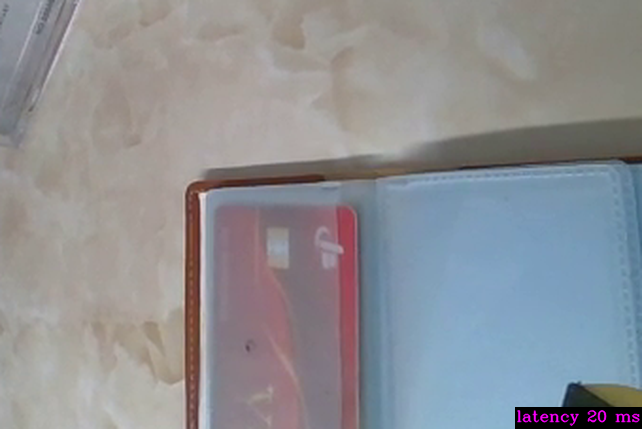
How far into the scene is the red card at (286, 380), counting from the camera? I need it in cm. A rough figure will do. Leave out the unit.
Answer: 20
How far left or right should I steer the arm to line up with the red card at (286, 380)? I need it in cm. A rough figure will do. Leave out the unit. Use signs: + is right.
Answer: +2
